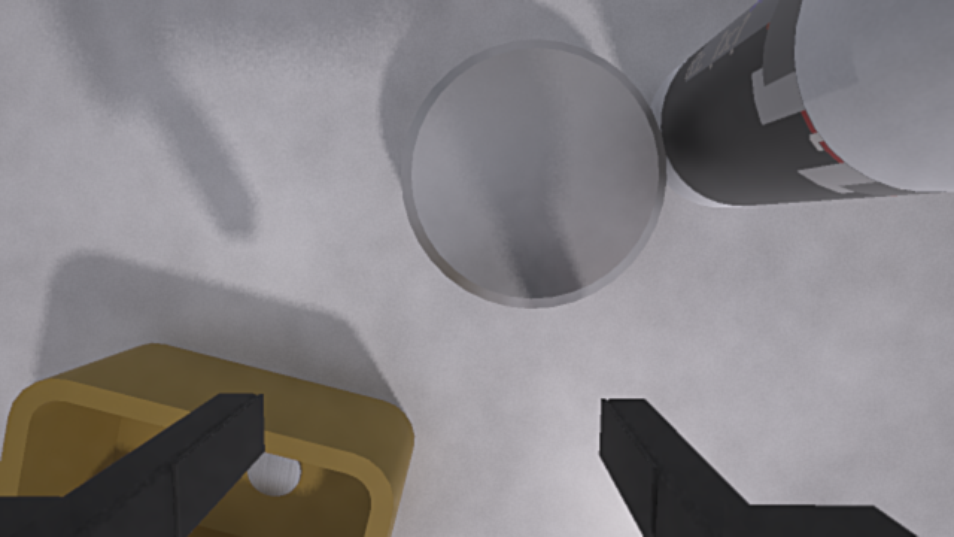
To center the coin on the tool axis, the gripper moves 6.9 cm left and 4.7 cm down.
Between the bottle and the surface at [197, 179], the closer to the fingers is the bottle.
To land the fingertips on the can, translate the gripper 3.0 cm right, 6.9 cm up and 2.7 cm forward.
The coin lies at roughly 18.8 cm from the camera.
